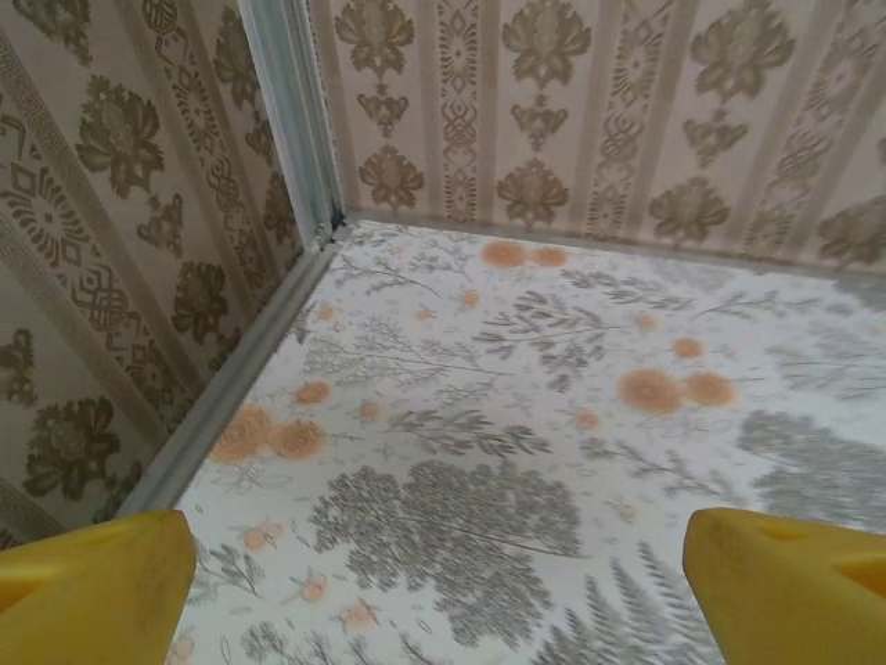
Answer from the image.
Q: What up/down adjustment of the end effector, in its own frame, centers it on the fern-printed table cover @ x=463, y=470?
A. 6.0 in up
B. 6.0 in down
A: B. 6.0 in down
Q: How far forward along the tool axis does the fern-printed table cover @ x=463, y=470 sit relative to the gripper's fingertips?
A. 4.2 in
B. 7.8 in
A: B. 7.8 in
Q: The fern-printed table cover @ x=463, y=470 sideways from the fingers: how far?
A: 0.3 in right
